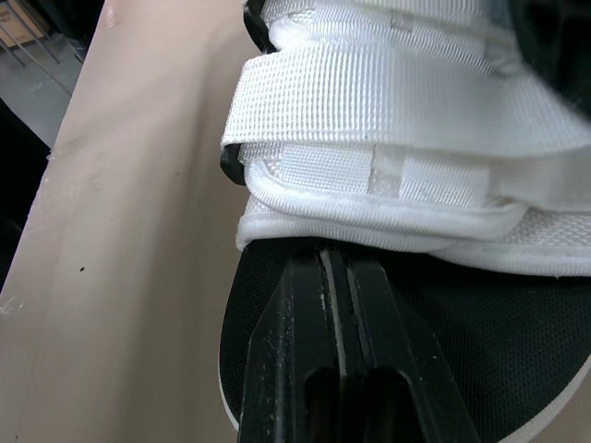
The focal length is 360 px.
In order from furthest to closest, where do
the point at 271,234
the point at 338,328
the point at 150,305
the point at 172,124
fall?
the point at 172,124 > the point at 150,305 > the point at 271,234 > the point at 338,328

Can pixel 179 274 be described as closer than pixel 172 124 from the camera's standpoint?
Yes

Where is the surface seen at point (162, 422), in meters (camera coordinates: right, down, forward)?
(-0.041, 0.060, 0.106)

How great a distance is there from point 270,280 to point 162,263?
2.57 inches

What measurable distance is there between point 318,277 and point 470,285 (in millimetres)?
40

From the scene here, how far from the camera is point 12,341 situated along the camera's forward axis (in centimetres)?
14.0

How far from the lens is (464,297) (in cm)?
8.6

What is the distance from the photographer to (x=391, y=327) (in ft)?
0.20

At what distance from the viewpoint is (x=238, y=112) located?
8.4cm

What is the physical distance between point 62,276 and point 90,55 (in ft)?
0.68

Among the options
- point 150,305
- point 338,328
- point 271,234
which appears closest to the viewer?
point 338,328

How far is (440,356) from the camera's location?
0.198 ft

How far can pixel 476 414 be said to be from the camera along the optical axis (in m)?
0.07

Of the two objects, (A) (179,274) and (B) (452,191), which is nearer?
(B) (452,191)

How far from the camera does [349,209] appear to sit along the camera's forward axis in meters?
0.07

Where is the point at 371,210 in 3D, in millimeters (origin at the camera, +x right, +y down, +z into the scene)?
(15, -2, 73)

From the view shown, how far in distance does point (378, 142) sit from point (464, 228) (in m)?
0.03

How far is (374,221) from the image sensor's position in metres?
0.07

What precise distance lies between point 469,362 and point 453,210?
35 millimetres

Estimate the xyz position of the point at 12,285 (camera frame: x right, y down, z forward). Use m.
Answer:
(-0.128, 0.028, 0.158)

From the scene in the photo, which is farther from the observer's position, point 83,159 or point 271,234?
point 83,159

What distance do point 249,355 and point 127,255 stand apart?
0.11 metres

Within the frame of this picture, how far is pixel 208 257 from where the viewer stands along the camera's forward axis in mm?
138
